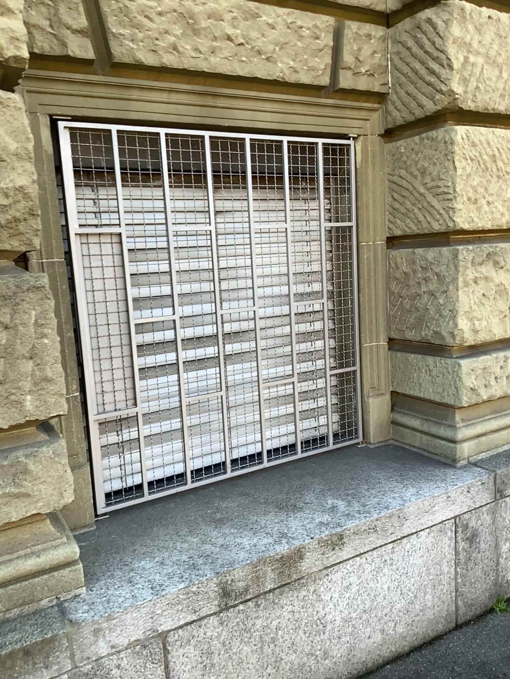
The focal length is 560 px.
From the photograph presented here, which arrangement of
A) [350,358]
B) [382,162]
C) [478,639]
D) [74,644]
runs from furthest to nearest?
[350,358] > [382,162] > [478,639] > [74,644]

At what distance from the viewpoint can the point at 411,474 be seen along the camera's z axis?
2.47 m

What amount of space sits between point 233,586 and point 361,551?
55 cm

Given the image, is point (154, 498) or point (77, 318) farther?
point (154, 498)

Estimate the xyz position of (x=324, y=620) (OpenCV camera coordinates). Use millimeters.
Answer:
(257, 1059, 2064)

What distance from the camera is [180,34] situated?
6.95 ft

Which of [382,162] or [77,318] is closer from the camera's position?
[77,318]

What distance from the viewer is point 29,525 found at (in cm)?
169

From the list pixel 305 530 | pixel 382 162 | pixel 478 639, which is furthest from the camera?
pixel 382 162

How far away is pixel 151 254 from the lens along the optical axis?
2.41 m

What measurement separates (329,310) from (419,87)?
110cm

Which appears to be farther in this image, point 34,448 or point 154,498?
point 154,498

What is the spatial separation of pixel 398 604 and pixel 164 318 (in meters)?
1.52

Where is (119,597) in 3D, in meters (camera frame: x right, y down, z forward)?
(-0.41, 0.81, 1.71)

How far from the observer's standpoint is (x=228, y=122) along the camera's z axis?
7.77ft

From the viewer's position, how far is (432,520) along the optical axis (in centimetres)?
231

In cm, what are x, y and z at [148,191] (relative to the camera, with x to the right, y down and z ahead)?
(-44, -59, 237)

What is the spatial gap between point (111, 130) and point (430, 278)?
1.50 metres

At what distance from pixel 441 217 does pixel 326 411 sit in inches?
44.4

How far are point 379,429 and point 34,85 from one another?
2.17 m

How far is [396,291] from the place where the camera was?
2.74 metres

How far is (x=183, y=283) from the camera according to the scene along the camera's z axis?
251 cm

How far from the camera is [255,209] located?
2654 mm
